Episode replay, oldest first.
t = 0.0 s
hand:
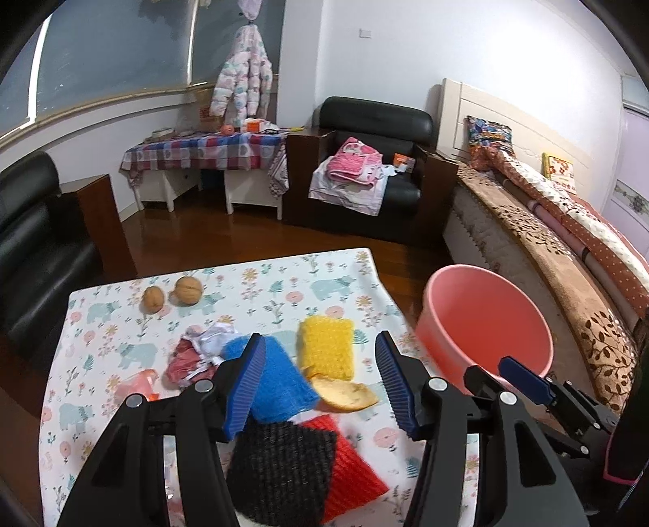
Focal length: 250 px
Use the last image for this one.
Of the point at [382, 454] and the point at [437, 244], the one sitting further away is the point at [437, 244].
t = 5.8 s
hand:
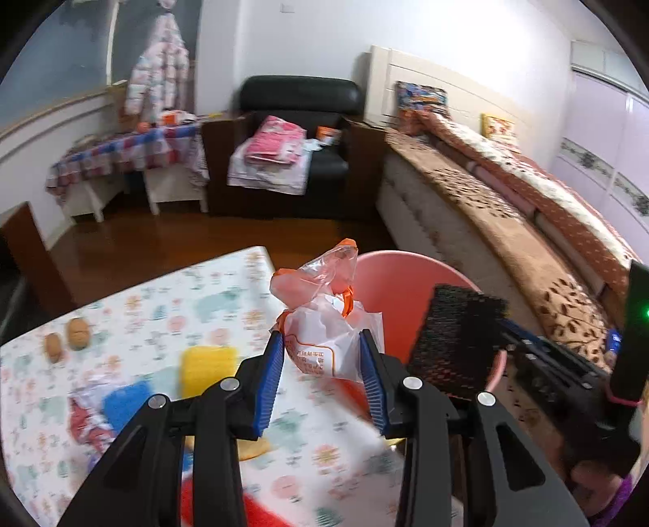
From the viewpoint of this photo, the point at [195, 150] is 39.6 in away.
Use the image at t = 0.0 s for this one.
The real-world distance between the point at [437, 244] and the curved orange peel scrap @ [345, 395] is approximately 52.2 in.
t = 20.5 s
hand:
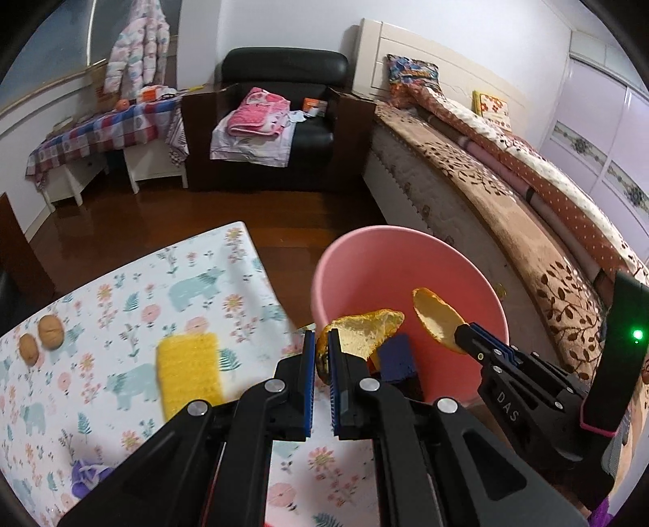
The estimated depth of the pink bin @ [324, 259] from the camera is 9.5 in.
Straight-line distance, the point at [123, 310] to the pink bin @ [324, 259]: 8.9 in.
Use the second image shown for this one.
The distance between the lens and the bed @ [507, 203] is 25.6 in.
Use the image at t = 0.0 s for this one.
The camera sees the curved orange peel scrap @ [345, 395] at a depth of 8.8 in.
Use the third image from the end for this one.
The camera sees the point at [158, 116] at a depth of 56.7 in.
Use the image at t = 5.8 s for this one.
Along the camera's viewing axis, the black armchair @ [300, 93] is 50.4 in out.
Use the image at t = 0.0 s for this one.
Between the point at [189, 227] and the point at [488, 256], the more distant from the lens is the point at [189, 227].
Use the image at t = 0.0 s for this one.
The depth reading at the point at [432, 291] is 12.7 in.
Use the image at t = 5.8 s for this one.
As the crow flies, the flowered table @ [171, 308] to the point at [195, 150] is 42.9 in.
